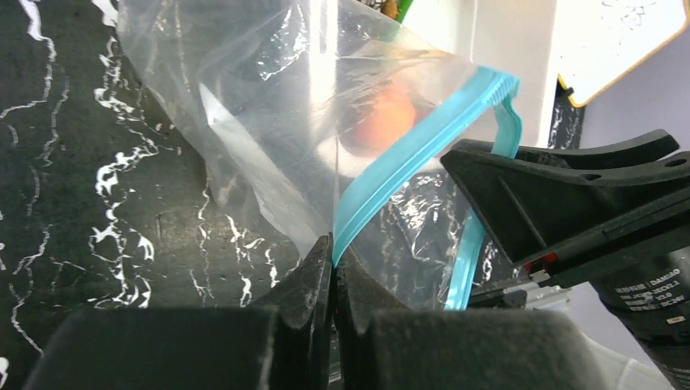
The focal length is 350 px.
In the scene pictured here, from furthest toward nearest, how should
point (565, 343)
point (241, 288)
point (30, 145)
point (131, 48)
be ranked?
1. point (241, 288)
2. point (131, 48)
3. point (30, 145)
4. point (565, 343)

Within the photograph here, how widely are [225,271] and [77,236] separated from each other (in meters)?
0.14

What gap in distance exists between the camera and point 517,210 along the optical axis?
20.8cm

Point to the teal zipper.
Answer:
(407, 154)

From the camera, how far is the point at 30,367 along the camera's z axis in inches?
12.21

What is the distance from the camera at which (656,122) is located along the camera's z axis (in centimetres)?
67.8

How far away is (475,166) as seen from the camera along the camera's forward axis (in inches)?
8.43

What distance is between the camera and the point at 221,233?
0.38 metres

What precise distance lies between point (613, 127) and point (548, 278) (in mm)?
733

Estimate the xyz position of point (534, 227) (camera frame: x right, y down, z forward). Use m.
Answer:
(0.115, 0.017, 0.204)

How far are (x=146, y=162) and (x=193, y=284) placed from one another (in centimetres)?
13.5

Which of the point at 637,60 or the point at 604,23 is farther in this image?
the point at 637,60

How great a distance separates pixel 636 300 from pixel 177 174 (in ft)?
1.21

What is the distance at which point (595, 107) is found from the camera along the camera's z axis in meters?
0.76

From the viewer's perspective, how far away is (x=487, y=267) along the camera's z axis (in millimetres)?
645

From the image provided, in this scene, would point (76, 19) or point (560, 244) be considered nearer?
point (560, 244)

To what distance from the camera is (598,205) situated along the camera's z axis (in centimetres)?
18.4

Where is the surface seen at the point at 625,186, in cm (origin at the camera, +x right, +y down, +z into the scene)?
(14.5, -0.6, 17.6)
